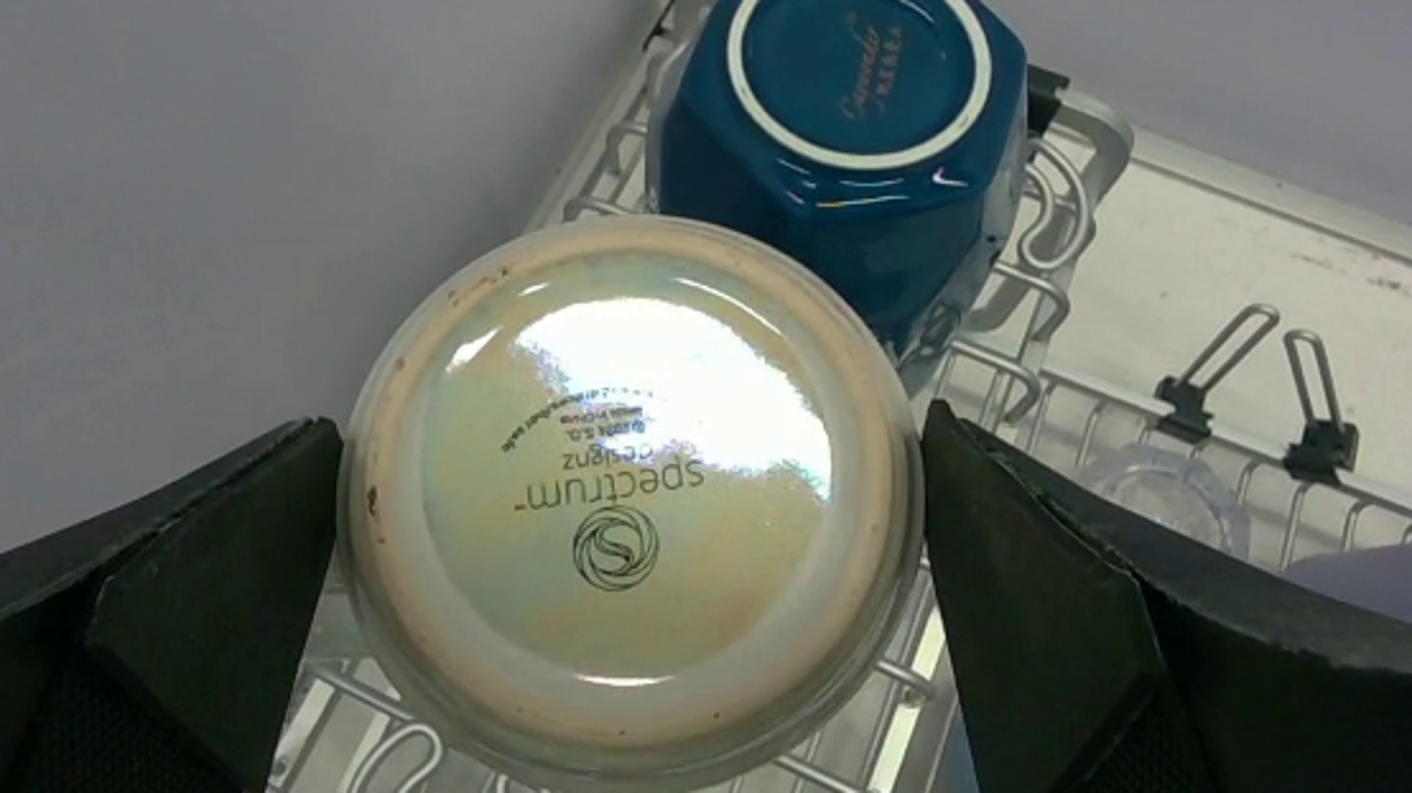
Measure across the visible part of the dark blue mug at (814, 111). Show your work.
Real span ~ 6.8 cm
Endpoints: (695, 42), (1010, 226)
Span in pixels = sqrt((1010 - 695)**2 + (226 - 42)**2) = 365 px
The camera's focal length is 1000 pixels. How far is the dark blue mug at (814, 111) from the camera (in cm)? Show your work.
Depth = focal length * real span / span in pixels = 1000 * 6.8 / 365 = 18.6 cm
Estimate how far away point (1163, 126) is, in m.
0.584
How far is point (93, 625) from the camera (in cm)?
8.9
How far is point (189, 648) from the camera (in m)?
0.104
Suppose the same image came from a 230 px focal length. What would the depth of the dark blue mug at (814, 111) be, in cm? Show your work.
Depth = focal length * real span / span in pixels = 230 * 6.8 / 365 = 4.3 cm
